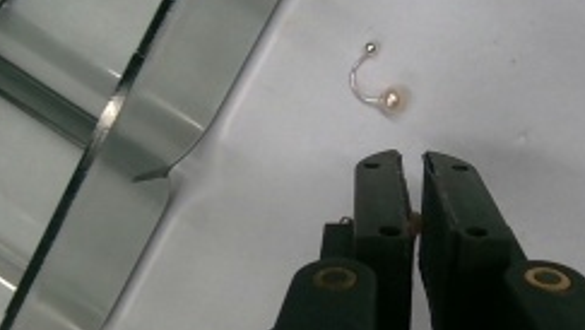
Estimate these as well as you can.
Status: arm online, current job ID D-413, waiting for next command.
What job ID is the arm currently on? The current job ID is D-413.
How far from the box at column 148, row 71 is the spot at pixel column 574, row 290? 7.2 cm
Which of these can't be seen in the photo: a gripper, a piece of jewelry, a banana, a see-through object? Banana
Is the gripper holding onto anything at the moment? No, nothing between its tips
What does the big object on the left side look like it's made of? It looks like it's made of clear glass or plastic.
